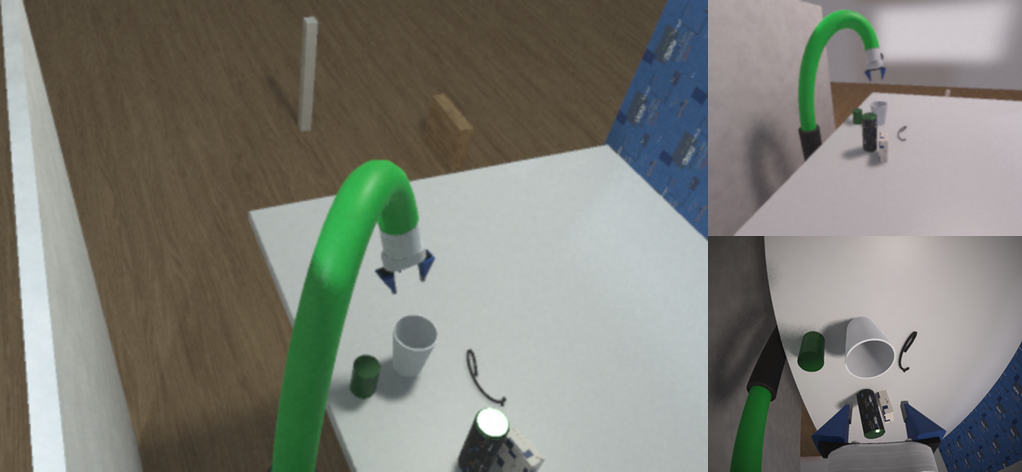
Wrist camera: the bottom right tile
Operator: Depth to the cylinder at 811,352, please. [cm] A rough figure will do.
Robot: about 24 cm
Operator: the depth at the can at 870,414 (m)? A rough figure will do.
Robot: about 0.36 m
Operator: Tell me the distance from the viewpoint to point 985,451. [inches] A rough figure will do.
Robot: about 26 in
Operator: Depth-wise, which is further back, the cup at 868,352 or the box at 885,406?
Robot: the box
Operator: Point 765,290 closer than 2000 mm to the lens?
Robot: yes
